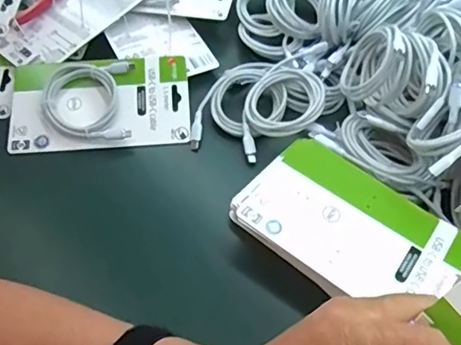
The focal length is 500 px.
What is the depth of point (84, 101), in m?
0.511
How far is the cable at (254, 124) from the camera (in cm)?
51.6
